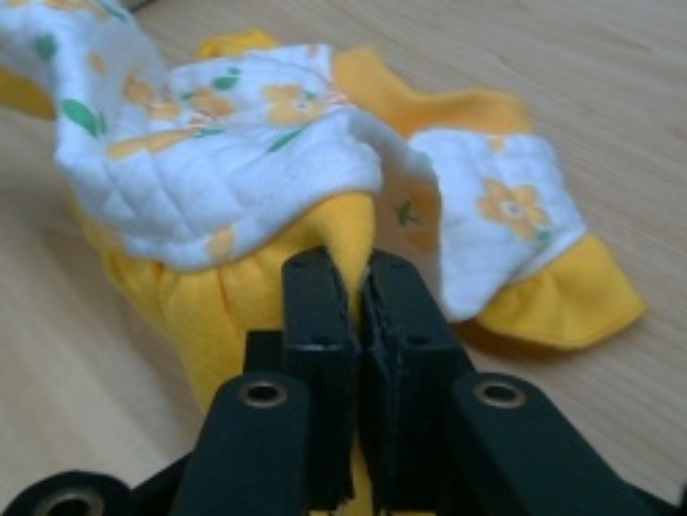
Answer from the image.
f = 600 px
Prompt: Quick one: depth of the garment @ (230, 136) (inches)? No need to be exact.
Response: 6

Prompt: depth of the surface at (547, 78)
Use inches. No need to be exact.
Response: 12

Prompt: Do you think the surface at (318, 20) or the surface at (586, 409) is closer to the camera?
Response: surface at (586, 409)

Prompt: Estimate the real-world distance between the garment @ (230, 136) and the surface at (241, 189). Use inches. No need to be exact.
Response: 1

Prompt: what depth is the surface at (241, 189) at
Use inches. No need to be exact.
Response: 5

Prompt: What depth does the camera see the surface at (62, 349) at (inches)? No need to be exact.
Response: 9

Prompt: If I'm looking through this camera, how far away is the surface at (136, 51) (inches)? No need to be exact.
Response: 7

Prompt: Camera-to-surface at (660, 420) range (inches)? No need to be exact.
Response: 8

